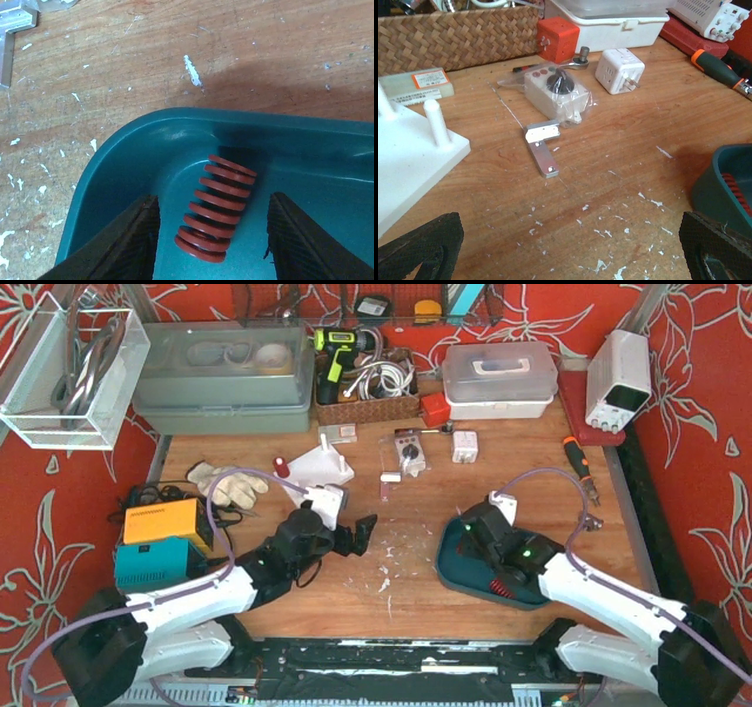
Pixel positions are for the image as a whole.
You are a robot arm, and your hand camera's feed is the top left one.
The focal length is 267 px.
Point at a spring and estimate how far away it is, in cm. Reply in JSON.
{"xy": [216, 211], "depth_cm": 13.7}
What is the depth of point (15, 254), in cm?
18.9
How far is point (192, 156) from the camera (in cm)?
16.8
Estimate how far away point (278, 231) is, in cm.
8.4
